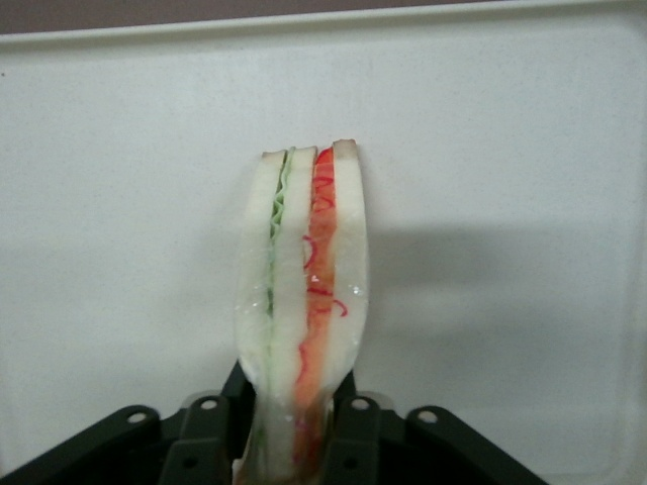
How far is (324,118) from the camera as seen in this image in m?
0.190

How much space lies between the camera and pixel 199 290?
20.7 centimetres

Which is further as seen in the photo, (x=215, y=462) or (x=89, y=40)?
(x=89, y=40)

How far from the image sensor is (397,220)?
197mm

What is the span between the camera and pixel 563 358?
0.211 metres

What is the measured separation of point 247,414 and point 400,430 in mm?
53

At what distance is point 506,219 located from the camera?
197mm

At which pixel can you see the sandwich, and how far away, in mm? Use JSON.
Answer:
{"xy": [303, 303], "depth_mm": 132}

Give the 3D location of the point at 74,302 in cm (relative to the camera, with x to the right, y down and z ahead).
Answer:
(-13.6, 3.0, 21.0)

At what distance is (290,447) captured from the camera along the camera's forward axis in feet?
0.386

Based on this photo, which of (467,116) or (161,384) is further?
(161,384)

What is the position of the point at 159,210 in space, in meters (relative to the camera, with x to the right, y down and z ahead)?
(-0.085, -0.019, 0.200)

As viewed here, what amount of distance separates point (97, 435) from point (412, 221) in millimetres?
154

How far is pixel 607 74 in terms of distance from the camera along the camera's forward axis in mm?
183

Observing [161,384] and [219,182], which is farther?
[161,384]

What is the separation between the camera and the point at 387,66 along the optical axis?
18.5cm

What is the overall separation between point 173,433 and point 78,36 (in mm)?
187

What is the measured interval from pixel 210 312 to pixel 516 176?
0.562 ft
